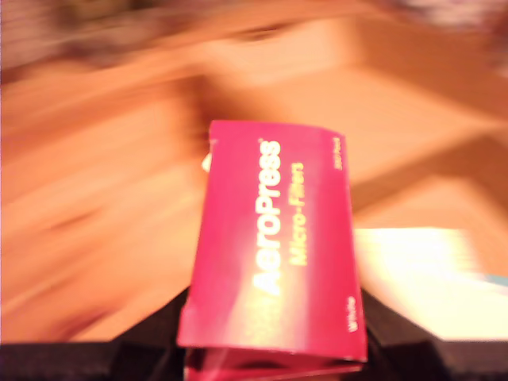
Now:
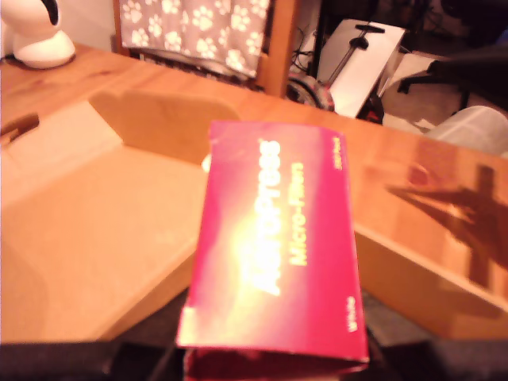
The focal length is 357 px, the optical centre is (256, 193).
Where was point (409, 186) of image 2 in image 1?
out of view
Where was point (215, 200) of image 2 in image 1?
moved
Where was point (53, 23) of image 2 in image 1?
out of view
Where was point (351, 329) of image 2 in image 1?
on the gripper
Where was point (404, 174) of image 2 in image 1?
out of view
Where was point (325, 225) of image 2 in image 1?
moved
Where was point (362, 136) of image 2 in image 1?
out of view
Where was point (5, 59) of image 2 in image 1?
out of view
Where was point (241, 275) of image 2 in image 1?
moved
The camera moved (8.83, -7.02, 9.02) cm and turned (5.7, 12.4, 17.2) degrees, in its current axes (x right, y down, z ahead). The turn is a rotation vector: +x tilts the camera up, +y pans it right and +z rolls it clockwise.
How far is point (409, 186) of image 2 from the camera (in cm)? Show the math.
Match in image 1: out of view, so can't triangulate
Estimated depth ≈ 42.1 cm
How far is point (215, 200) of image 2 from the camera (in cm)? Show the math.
Match in image 1: it moved, so can't triangulate
Estimated depth ≈ 8.2 cm
